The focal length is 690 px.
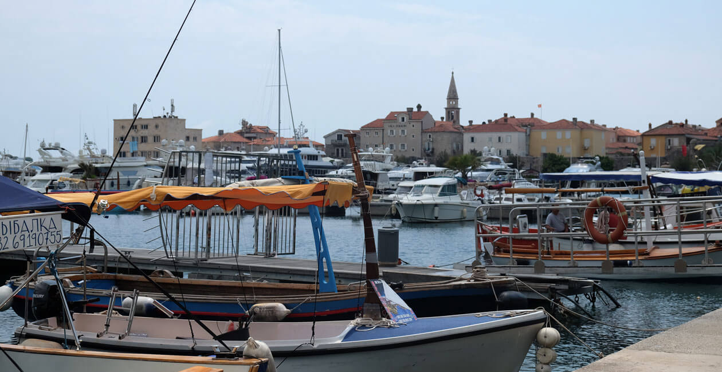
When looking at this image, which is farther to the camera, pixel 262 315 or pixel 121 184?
pixel 121 184

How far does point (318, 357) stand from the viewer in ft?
27.4

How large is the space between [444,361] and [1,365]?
17.5 feet

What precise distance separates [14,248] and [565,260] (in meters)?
13.7

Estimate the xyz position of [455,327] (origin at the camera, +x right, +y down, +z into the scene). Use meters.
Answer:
(1.15, 1.74, 8.45)

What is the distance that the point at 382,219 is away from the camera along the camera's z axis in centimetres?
5159

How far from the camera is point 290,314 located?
34.5 feet

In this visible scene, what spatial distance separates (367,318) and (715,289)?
12.2 metres

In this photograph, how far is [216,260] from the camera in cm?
1620

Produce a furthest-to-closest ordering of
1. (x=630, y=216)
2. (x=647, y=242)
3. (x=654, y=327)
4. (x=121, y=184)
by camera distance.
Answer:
(x=121, y=184) → (x=630, y=216) → (x=647, y=242) → (x=654, y=327)

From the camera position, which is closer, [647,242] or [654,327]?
[654,327]

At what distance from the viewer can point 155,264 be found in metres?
17.0

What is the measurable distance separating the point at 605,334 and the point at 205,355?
344 inches

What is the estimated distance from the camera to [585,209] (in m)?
16.3

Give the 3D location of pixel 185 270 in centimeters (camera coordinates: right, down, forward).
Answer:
(-419, 202, 1647)

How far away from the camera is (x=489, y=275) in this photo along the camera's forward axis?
12.4 m

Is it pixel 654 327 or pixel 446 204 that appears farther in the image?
pixel 446 204

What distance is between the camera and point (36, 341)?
895 cm

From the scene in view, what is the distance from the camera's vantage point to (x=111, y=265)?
17156 millimetres

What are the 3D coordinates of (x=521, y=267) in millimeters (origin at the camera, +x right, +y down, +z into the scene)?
(3937, 2000, 16891)

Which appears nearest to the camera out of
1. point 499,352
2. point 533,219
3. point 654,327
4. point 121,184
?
point 499,352

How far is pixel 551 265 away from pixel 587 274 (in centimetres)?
104

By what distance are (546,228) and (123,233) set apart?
30728mm
